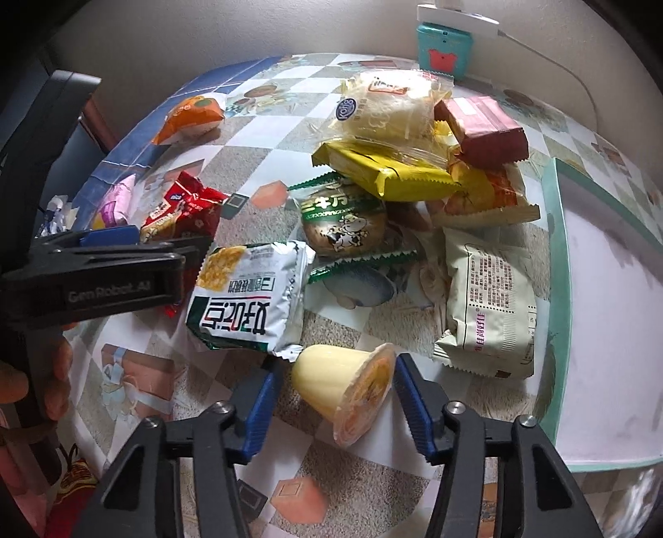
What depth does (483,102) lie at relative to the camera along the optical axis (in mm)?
118

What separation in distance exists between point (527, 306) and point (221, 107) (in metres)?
0.359

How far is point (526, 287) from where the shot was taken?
0.113 m

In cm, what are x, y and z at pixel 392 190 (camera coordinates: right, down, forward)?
(2.6, -4.7, 11.2)

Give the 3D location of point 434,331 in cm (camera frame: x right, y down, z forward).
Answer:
(5.3, 2.2, 13.1)

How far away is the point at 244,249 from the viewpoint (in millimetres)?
124

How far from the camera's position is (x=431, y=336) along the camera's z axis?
13.0cm

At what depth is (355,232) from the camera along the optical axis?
13.3 centimetres

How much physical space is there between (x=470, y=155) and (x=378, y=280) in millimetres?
97

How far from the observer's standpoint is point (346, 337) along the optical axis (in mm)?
135

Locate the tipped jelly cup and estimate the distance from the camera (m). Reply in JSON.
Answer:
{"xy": [348, 393], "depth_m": 0.089}

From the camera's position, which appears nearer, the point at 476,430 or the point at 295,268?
the point at 476,430

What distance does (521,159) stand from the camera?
4.42 inches

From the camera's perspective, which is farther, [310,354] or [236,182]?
[236,182]

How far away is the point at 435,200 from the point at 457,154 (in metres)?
0.034

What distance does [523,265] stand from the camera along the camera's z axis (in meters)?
0.126

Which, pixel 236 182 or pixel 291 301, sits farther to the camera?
pixel 236 182

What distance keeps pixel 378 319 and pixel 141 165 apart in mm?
366
